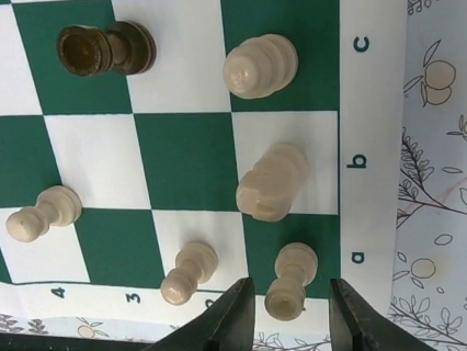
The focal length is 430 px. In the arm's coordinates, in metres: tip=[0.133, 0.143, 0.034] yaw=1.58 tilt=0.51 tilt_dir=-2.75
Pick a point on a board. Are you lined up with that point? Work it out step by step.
Board: pixel (4, 155)
Going straight down, the gripper lands at: (288, 291)
Gap right in the image ≈ -0.119 m
Gap up in the image ≈ 0.041 m
Image right, in the arm's axes = (cos(yaw), sin(yaw)) = (cos(1.58), sin(1.58)) = (-0.009, 1.000)
Image up, in the arm's axes = (-sin(yaw), cos(yaw)) = (-1.000, -0.009)
Move = gap right × image right + gap up × image up = -0.119 × (-0.009, 1.000) + 0.041 × (-1.000, -0.009) = (-0.040, -0.119) m
Target = tip + move = (0.133, 0.143) + (-0.040, -0.119) = (0.093, 0.024) m
Length of the move = √((-0.040)² + (-0.119)²) = 0.126 m
Lined up (within 0.02 m)? 0.126 ≥ 0.02, so no
